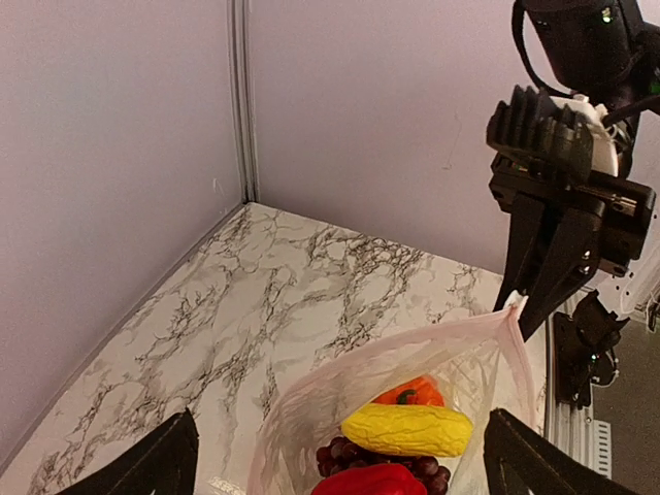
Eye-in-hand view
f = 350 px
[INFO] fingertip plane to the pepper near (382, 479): 6.5 centimetres
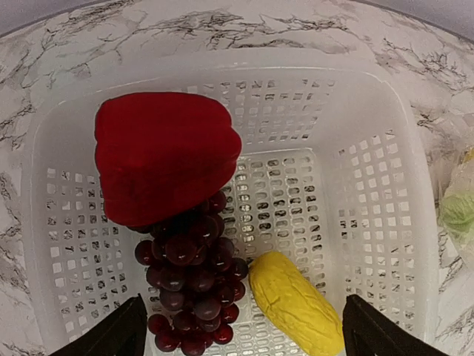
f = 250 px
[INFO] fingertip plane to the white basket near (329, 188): 13.6 centimetres
